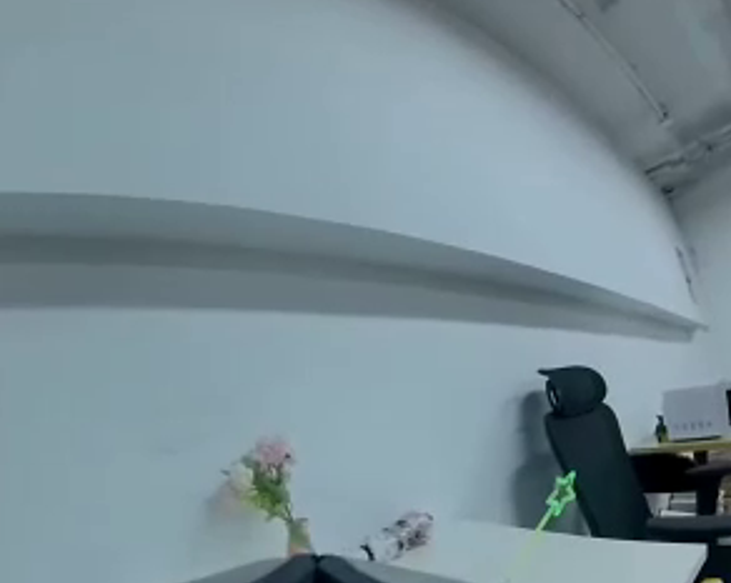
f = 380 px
Which has the larger depth value, the surface at <214, 138> or the surface at <421, 566>? The surface at <214, 138> is the farther one.
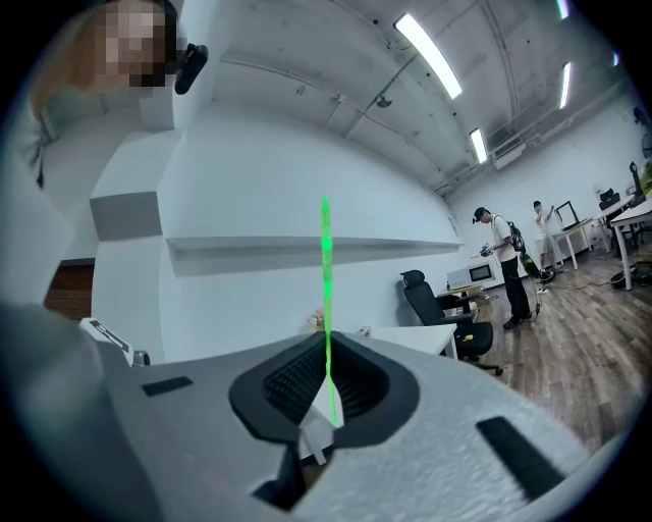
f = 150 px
Which has the larger depth value, the surface at <302, 274> or the surface at <347, 226>? The surface at <347, 226> is the farther one.
